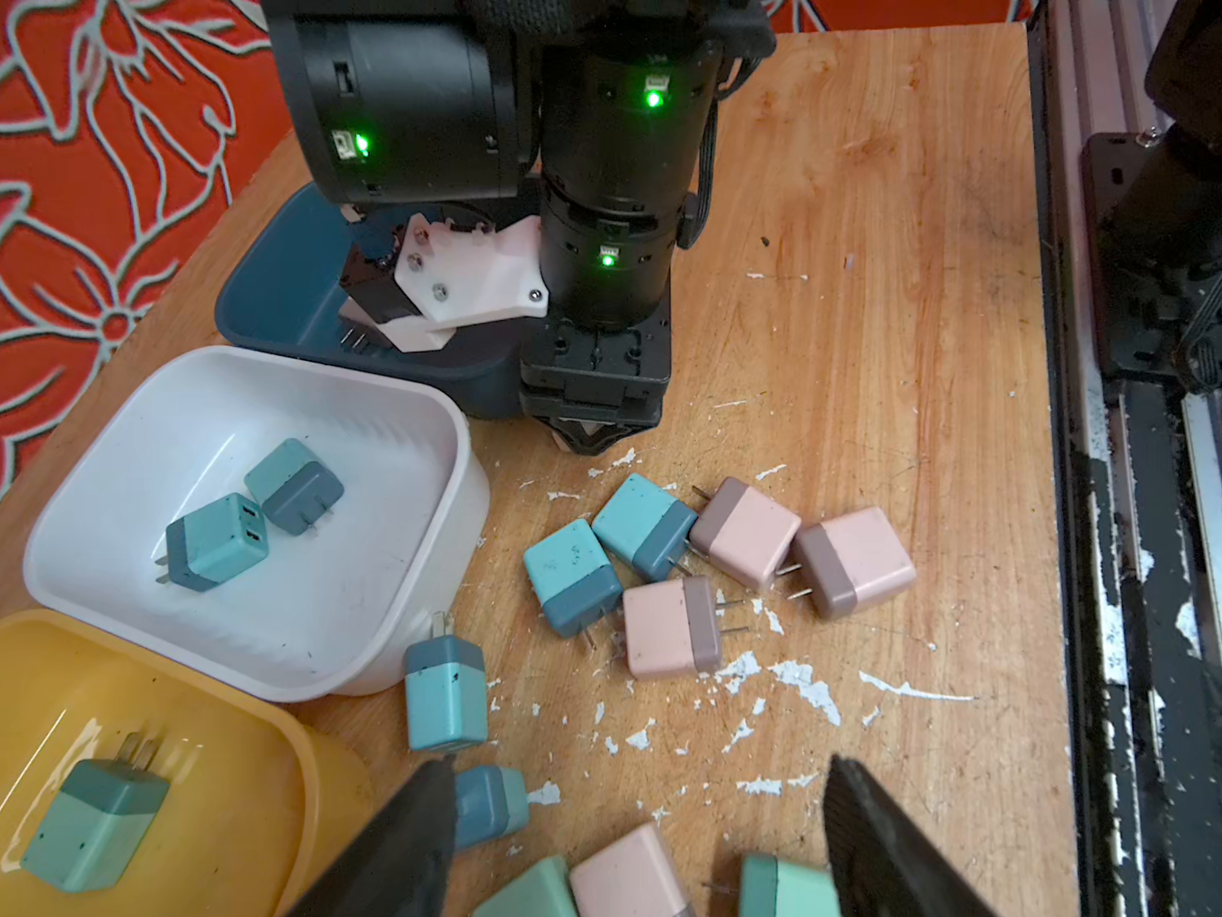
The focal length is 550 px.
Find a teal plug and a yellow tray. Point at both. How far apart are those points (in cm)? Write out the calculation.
Teal plug: at (108, 801), depth ~ 27.0 cm
Yellow tray: at (37, 699), depth ~ 31.1 cm
Difference across the image ~ 8.5 cm
Depth difference = 31.1 - 27.0 = 4.1 cm
Distance = sqrt(difference across the image**2 + depth difference**2) = sqrt(8.5**2 + 4.1**2) = 9.4 cm
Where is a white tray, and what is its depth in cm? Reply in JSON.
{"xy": [309, 627], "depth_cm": 32.5}
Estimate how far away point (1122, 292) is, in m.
0.332
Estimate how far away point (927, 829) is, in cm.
23.7
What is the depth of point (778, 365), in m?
0.356
